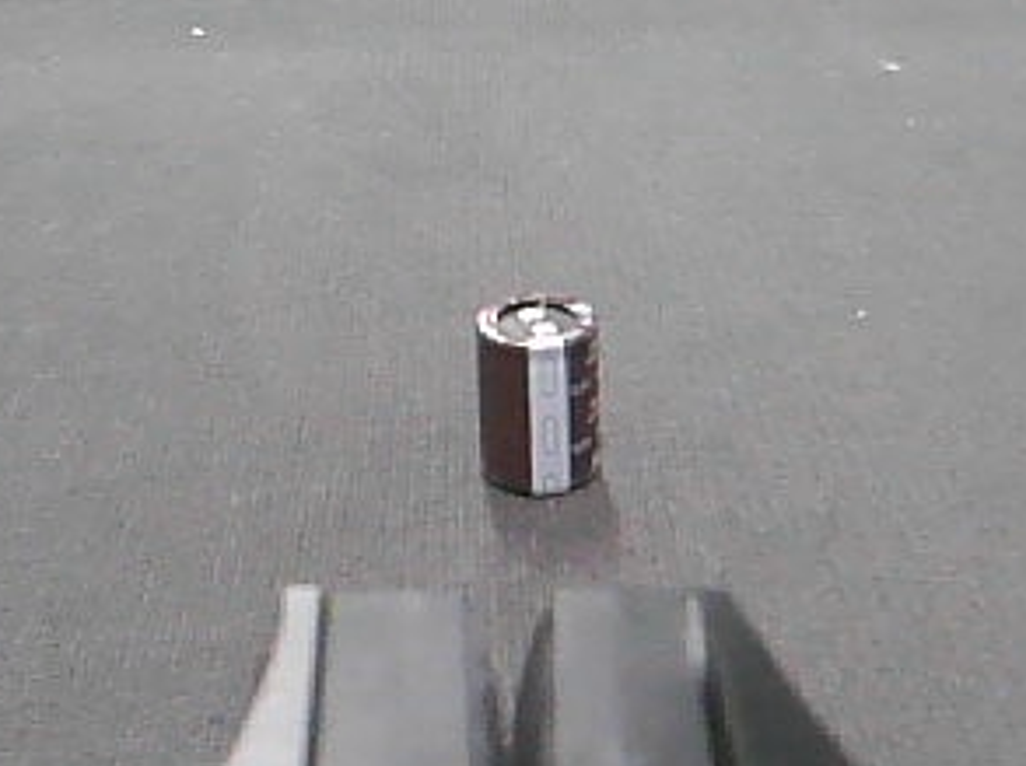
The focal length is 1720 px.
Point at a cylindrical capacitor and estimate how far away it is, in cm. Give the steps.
Location: (534, 341)
Opposite edges: (537, 295), (537, 494)
Size in the image = 494 - 295 = 199 px
True size: about 4.9 cm
Depth = focal length * true size / size in the image = 1720 * 4.9 / 199 = 42.4 cm
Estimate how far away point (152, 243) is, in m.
0.564
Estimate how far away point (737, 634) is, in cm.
10.8
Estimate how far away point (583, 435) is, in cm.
41.6
